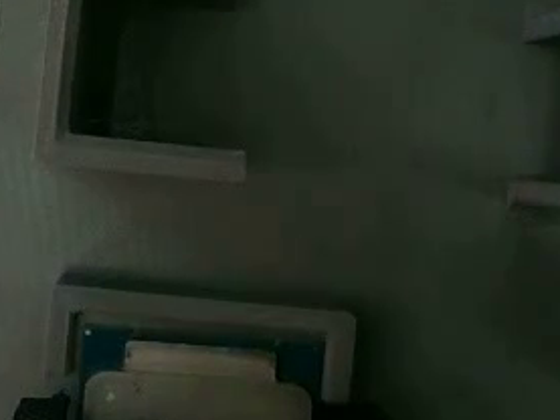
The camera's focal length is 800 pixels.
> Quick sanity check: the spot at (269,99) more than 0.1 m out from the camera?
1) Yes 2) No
1
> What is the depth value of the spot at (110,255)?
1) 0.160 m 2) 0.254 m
1
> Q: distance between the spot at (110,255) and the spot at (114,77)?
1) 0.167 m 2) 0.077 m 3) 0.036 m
3
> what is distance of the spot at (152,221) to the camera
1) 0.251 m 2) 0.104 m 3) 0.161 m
3
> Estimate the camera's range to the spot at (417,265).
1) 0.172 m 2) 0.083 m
1
